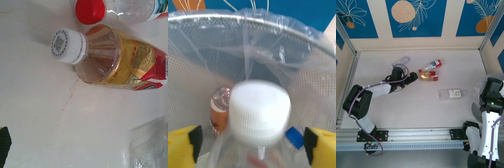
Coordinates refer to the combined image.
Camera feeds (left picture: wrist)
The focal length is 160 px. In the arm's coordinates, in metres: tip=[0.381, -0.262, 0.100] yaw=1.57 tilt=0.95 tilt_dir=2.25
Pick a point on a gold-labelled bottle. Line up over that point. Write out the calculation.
Gold-labelled bottle: pixel (118, 58)
Spot straight below the gripper: (24, 118)
Gap right in the image ≈ 0.059 m
Gap up in the image ≈ 0.055 m
Image right, in the arm's axes = (cos(yaw), sin(yaw)) = (cos(1.57), sin(1.57)) = (0.001, 1.000)
Image up, in the arm's axes = (-sin(yaw), cos(yaw)) = (-1.000, 0.001)
Move = gap right · image right + gap up · image up = 0.059 · (0.001, 1.000) + 0.055 · (-1.000, 0.001) = (-0.055, 0.059) m
Goal = tip + move = (0.381, -0.262) + (-0.055, 0.059) = (0.326, -0.203) m
Distance to move = √((-0.055)² + 0.059²) = 0.081 m
Lined up before the move (within 0.02 m)? 0.081 ≥ 0.02, so no
